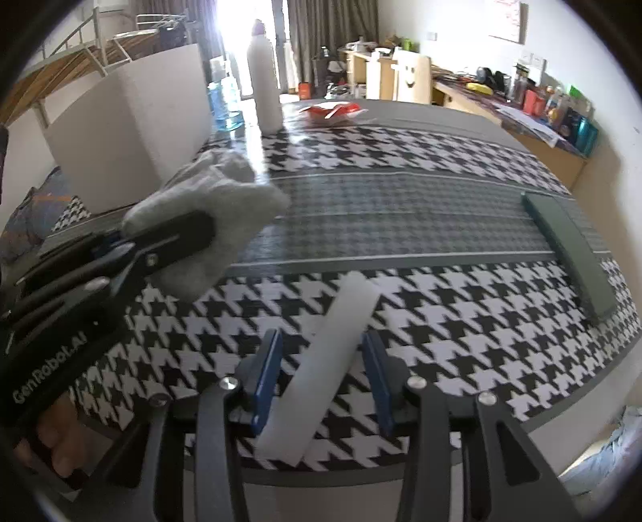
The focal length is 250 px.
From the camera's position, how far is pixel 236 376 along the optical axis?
83 millimetres

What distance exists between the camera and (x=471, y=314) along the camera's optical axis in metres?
0.130

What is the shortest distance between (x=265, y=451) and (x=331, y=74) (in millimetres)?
3210

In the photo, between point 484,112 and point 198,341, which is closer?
point 198,341

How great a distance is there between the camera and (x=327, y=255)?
0.528ft

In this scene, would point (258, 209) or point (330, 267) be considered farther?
point (330, 267)

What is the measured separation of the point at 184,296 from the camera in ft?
0.327

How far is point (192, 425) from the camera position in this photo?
64mm

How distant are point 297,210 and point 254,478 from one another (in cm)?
18.2

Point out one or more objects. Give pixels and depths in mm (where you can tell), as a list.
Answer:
- dark green flat case [569,249]
- white foam strip [325,369]: 118 mm

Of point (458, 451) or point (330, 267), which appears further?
point (330, 267)

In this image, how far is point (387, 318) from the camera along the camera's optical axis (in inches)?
5.24

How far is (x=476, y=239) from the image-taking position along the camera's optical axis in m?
0.164

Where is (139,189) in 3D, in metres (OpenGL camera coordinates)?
(-0.203, 0.094, -0.207)

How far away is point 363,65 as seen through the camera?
168.5cm

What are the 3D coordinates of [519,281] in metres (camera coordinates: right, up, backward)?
(0.149, -0.006, -0.140)

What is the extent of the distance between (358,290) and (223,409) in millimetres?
101

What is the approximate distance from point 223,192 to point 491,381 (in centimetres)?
17.5
